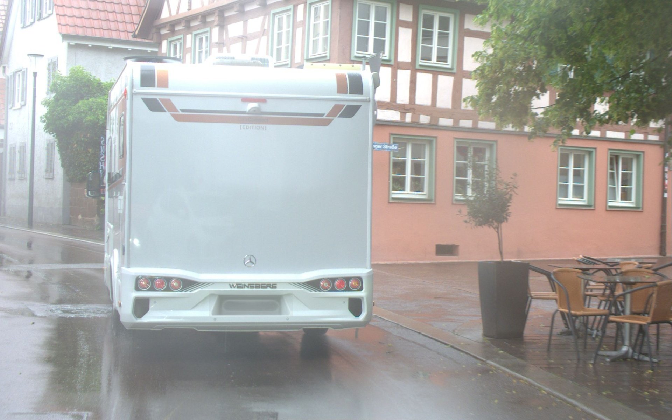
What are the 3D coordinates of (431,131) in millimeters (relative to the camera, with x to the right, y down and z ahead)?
(1932, -1448, 23622)

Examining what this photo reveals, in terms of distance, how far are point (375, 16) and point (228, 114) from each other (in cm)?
1606

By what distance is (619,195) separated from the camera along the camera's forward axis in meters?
26.1

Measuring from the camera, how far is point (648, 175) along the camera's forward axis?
2677 cm

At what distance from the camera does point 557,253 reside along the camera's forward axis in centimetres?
2527

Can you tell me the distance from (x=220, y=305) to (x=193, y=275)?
34cm

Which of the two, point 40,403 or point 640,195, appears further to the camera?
point 640,195

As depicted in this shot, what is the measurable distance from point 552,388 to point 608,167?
17.5 metres

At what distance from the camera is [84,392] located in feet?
29.1

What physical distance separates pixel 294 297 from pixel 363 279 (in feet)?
2.04

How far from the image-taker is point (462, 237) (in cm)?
2399

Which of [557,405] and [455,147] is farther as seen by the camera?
[455,147]

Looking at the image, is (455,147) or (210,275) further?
(455,147)

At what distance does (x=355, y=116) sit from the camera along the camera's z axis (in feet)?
34.5

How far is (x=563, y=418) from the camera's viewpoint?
807 centimetres

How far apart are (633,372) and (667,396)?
1381mm

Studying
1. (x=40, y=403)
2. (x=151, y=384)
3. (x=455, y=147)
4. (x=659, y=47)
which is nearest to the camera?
(x=40, y=403)

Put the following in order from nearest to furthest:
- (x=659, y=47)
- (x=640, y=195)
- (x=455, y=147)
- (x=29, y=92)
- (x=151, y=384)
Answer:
(x=151, y=384)
(x=659, y=47)
(x=455, y=147)
(x=640, y=195)
(x=29, y=92)

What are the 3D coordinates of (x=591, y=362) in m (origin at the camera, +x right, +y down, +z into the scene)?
(2.29, 1.38, 10.63)

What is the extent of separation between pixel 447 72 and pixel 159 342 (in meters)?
14.8

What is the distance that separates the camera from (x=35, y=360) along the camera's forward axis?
10.5 m

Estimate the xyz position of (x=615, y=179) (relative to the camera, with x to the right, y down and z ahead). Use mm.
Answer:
(6131, -570, 26070)

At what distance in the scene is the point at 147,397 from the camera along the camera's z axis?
9708mm
